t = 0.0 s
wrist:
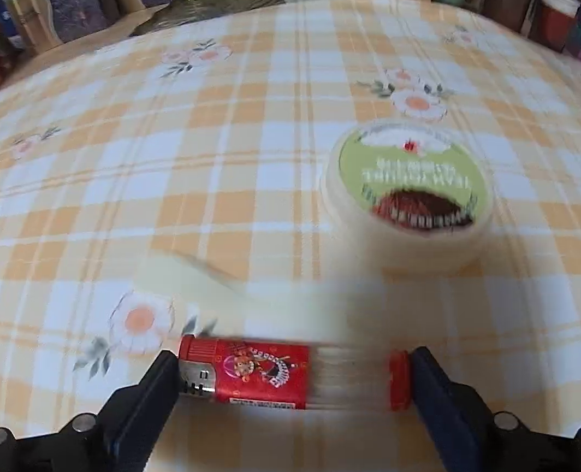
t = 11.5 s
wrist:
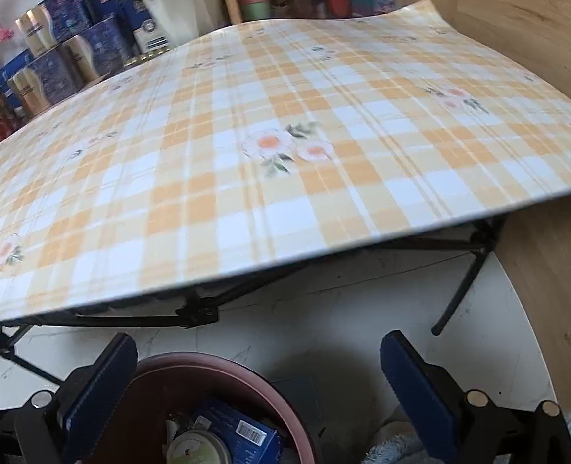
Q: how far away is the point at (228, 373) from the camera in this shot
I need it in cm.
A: 26.7 centimetres
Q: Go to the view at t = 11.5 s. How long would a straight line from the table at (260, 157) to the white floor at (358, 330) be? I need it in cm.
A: 51.1 centimetres
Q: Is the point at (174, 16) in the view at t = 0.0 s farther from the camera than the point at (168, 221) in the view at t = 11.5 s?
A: Yes
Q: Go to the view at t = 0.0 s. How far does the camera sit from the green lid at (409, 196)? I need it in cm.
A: 13.5 centimetres
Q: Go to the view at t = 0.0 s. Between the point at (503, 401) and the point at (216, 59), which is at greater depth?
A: The point at (216, 59)
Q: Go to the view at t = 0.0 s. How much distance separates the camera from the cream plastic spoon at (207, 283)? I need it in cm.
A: 13.6 centimetres
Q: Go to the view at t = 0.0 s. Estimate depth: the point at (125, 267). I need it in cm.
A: 14.2 centimetres
